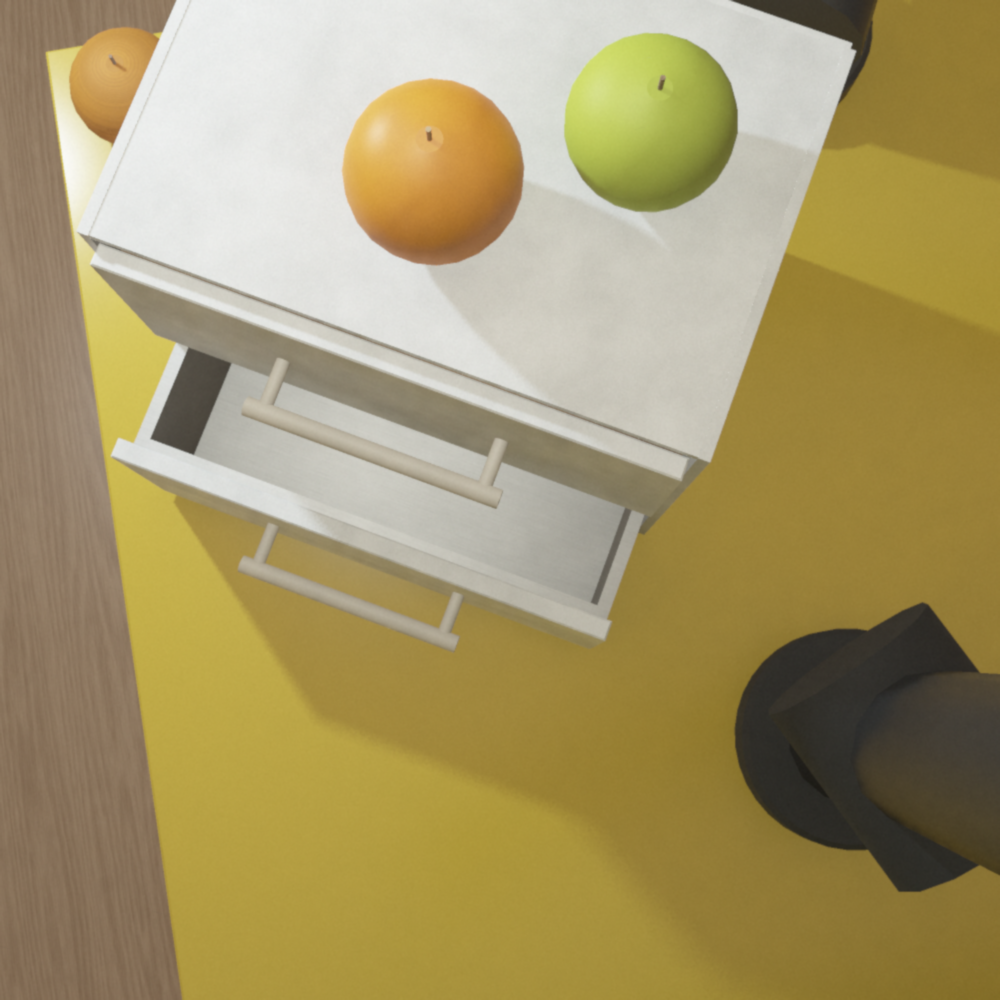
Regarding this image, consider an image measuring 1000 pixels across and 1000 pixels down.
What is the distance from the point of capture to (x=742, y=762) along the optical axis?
88.4 centimetres

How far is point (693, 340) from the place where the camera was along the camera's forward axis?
651 millimetres

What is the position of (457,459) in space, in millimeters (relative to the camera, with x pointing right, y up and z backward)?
(-29, 28, -924)

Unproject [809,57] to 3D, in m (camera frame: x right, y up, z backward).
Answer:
(0.154, 0.221, -0.672)

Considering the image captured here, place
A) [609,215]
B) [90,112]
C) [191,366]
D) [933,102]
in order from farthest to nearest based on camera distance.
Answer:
[933,102] → [90,112] → [191,366] → [609,215]

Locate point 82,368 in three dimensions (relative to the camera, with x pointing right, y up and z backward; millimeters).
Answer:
(-497, 157, -1604)

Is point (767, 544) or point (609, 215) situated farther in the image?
point (767, 544)

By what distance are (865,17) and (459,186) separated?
1.240ft

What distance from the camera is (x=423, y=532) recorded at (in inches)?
36.09

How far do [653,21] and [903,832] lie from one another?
437 millimetres

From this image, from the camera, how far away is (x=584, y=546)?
91.6 centimetres

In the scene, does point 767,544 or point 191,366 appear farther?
point 767,544

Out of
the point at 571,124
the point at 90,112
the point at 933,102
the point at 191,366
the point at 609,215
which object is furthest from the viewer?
the point at 933,102

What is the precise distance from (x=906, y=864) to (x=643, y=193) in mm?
379

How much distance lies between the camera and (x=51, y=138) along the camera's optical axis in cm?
164.6

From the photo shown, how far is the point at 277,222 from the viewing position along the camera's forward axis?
2.161 feet

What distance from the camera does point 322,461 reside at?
923 millimetres

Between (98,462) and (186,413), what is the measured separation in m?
0.764

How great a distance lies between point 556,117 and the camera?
667 mm

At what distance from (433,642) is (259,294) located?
274 millimetres

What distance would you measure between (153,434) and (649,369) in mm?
334

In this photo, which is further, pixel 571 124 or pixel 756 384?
pixel 756 384

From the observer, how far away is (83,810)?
152.9 centimetres
